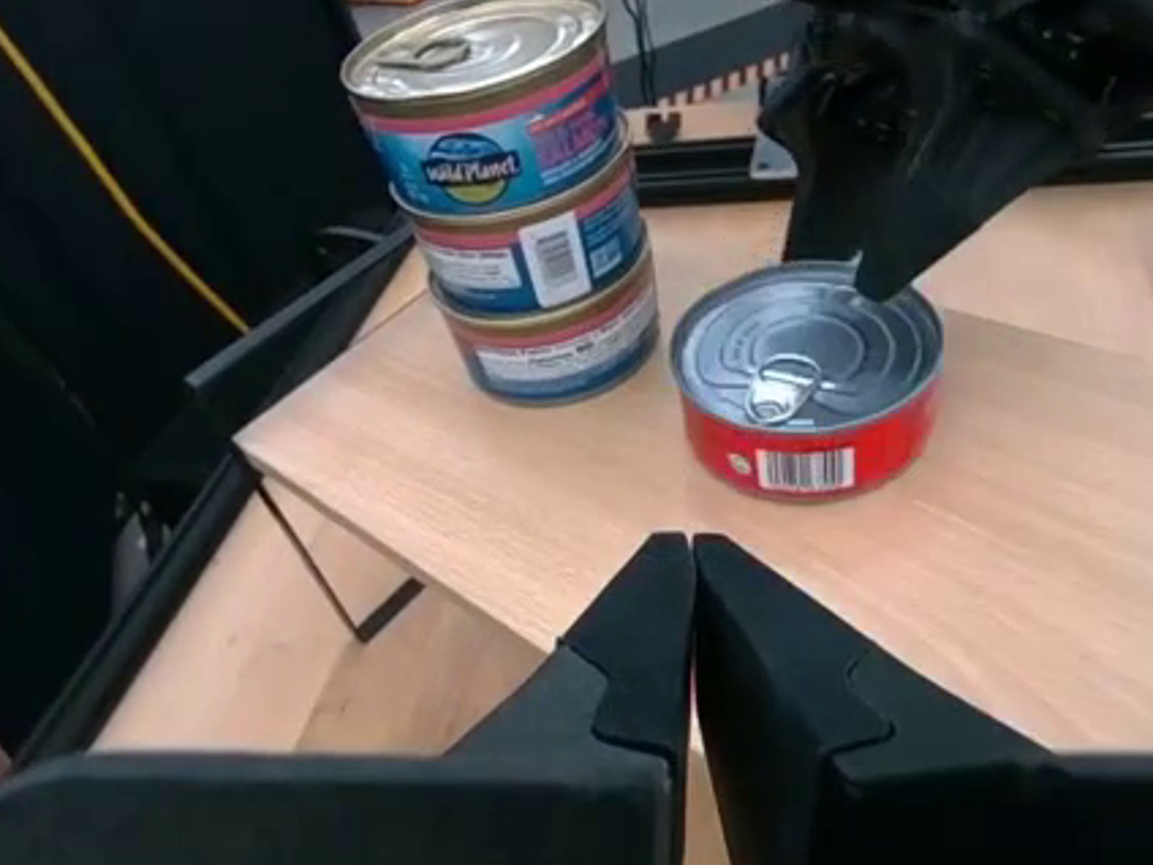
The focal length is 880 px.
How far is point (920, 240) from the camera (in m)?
0.262
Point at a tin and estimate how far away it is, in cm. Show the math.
Pixel: (803, 360)
Opposite edges: (678, 380), (936, 380)
Size in the image = 936 - 678 = 258 px
Physical size ≈ 7.7 cm
Depth = focal length · physical size / size in the image = 880 · 7.7 / 258 = 26.3 cm
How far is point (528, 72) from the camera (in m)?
0.249
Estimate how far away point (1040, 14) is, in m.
0.228
